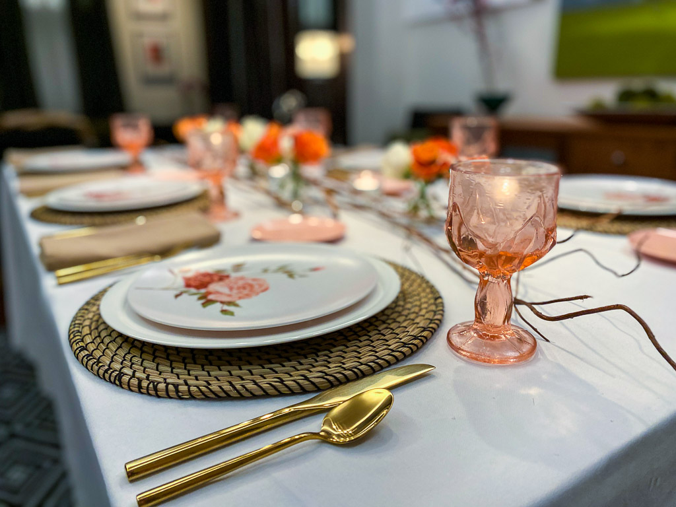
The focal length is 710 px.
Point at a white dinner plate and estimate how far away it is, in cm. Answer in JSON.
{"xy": [254, 337], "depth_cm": 60.4}
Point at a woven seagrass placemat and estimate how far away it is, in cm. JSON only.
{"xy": [260, 360], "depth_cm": 59.6}
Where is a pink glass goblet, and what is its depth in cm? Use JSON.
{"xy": [498, 247], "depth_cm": 59.6}
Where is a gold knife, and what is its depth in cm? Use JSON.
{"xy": [270, 421], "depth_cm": 52.3}
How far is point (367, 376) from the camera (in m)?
0.578
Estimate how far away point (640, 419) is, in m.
0.531
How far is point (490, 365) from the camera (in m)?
0.596
